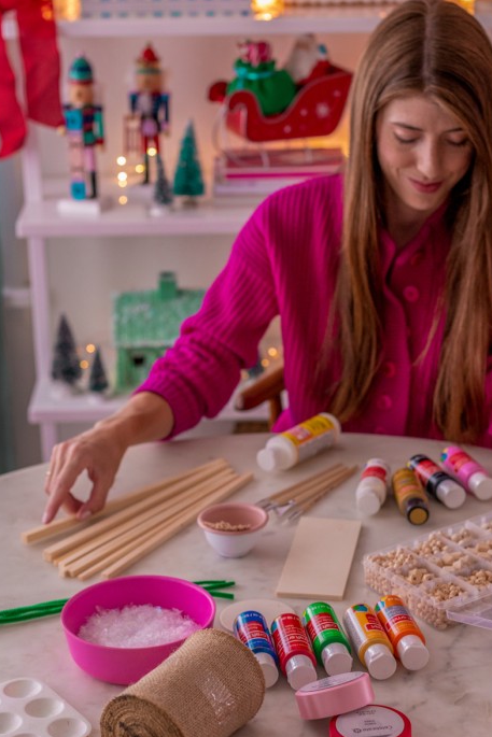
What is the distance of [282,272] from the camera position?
1.97m

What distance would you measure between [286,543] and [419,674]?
12.2 inches

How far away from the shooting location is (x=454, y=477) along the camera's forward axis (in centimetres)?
163

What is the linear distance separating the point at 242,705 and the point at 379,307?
3.08ft

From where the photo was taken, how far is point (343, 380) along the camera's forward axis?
197cm

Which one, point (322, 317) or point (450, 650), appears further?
point (322, 317)

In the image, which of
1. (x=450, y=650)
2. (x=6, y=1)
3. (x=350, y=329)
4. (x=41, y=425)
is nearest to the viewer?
(x=450, y=650)

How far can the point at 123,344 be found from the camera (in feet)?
8.90

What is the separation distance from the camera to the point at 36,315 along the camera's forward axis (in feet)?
8.97

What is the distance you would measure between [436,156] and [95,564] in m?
0.76

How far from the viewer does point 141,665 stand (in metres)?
1.22

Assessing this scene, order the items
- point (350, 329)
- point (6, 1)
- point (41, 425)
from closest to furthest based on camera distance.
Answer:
point (350, 329), point (6, 1), point (41, 425)

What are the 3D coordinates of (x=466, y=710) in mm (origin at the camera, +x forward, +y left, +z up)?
(1188, -208, -323)

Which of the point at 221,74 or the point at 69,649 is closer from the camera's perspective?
the point at 69,649

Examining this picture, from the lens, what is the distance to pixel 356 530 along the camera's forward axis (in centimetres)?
152

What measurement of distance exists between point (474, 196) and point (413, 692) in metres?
0.87

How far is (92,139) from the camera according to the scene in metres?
2.57

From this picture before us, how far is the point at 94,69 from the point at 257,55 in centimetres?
46

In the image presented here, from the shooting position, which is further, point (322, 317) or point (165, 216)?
point (165, 216)

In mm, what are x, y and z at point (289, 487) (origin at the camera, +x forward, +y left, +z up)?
(1657, -57, -157)

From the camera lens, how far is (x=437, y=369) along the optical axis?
76.5 inches

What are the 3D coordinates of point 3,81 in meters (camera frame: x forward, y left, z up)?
(2.52, 0.49, 0.58)

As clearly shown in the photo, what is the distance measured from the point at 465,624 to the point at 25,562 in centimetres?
51
